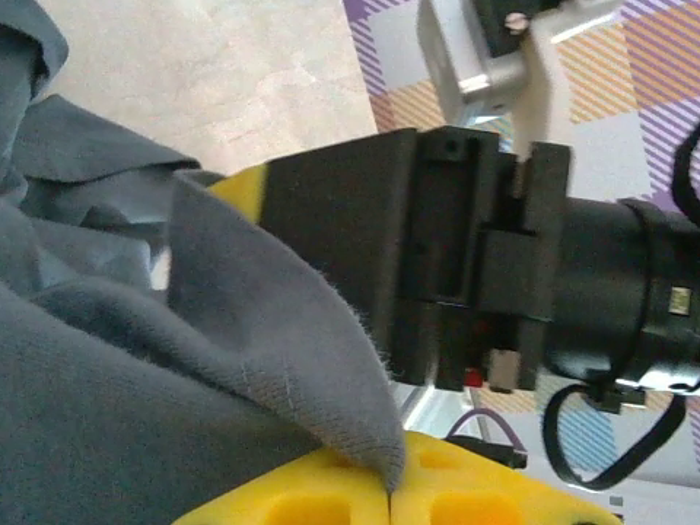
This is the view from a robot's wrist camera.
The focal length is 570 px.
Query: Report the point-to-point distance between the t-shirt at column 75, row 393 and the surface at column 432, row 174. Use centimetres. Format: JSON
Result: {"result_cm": 8.7}
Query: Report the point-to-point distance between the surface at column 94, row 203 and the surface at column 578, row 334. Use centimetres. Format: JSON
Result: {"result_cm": 23.5}
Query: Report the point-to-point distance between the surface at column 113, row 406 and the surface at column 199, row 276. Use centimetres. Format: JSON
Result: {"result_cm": 3.5}
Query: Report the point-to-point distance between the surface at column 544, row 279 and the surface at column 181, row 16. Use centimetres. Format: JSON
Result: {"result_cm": 34.7}
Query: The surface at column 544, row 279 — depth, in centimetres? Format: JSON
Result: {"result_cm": 12.8}
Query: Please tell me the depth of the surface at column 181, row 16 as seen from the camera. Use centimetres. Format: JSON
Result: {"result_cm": 38.7}
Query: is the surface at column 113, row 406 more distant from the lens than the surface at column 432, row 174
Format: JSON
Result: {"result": false}
